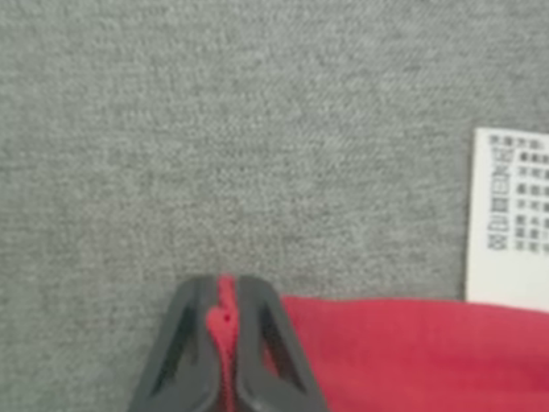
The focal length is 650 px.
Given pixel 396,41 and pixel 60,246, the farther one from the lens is pixel 396,41.
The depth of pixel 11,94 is 9.6 cm.
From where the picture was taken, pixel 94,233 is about 9.3 cm away.
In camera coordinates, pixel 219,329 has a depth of 8.7 cm.
